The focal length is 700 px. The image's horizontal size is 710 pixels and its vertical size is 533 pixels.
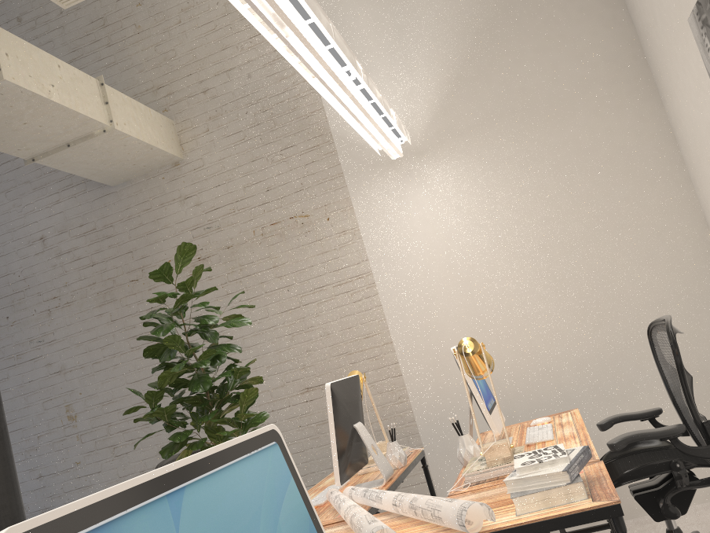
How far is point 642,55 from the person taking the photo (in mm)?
4182

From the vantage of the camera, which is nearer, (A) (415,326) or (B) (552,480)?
(B) (552,480)

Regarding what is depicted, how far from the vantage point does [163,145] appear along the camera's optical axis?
15.4 feet

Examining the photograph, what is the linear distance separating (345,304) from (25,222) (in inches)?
101

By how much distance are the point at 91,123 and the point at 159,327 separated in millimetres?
2214

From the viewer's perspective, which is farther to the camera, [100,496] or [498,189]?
[498,189]

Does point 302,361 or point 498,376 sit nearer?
point 498,376

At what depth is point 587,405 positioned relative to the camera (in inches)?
162

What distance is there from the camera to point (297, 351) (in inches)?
181

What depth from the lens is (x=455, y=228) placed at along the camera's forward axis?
14.4ft

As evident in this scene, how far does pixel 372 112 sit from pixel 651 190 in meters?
1.81

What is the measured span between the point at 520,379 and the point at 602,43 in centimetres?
210

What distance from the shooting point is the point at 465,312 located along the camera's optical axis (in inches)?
171

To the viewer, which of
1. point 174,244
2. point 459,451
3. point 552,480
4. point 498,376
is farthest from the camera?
point 174,244

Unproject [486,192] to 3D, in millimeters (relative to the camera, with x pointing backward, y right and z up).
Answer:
(-4360, 824, 465)

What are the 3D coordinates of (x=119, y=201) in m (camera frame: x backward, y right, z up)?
(-5.03, -1.70, 0.47)

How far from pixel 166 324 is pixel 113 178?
300 centimetres

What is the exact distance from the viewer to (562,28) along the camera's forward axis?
4.31 metres

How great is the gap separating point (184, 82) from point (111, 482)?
287cm

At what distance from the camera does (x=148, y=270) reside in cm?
493

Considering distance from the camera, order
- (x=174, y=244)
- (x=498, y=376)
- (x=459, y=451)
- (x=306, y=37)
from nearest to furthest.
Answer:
(x=306, y=37)
(x=459, y=451)
(x=498, y=376)
(x=174, y=244)

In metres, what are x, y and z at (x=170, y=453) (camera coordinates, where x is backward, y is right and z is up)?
(-2.19, -0.58, -0.59)

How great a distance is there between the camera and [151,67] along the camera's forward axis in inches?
199
